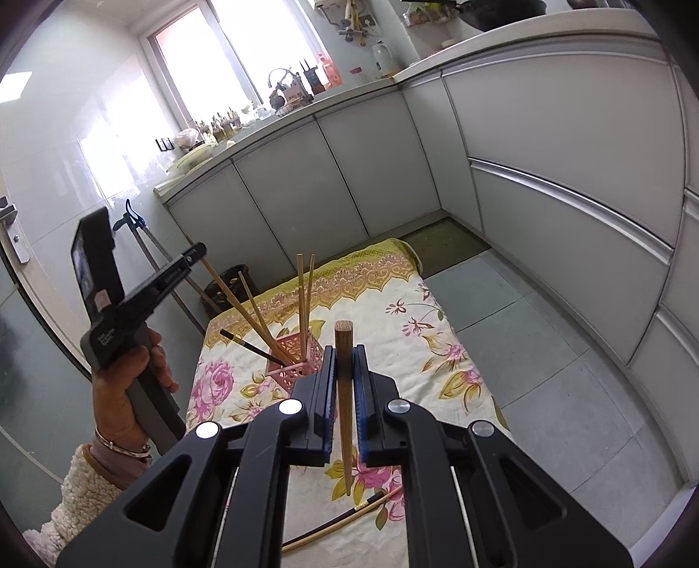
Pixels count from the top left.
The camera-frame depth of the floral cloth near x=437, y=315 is 46.5 centimeters.
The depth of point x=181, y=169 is 114.4 centimeters.
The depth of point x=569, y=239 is 46.6 centimeters.
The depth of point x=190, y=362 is 85.5 centimeters.
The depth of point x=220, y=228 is 115.8 centimeters.
